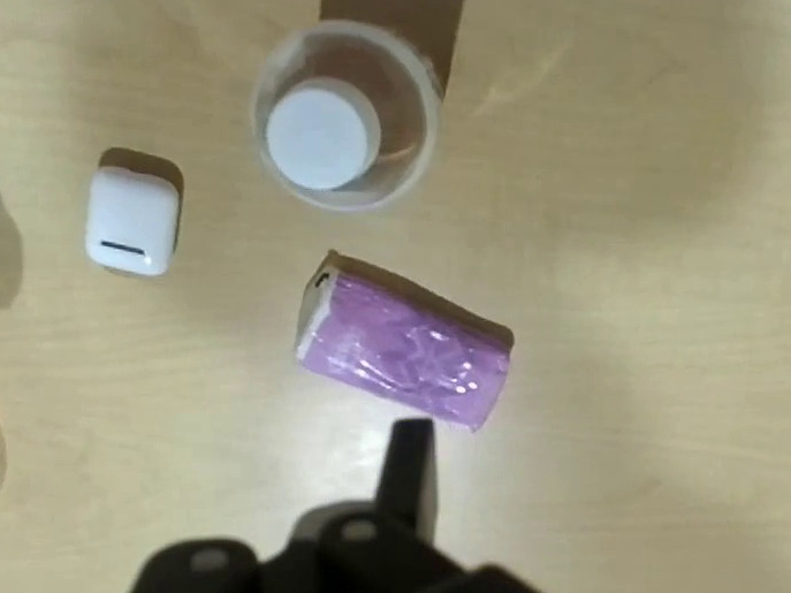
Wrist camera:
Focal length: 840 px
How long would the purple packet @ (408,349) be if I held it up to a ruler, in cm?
12.2 centimetres
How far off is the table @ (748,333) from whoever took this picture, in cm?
50.2 centimetres
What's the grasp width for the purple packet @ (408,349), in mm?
66 millimetres
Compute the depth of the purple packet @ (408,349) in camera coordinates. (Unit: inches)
18.6 inches
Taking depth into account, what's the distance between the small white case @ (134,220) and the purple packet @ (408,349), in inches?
6.2 inches
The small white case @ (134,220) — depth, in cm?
43.8 centimetres
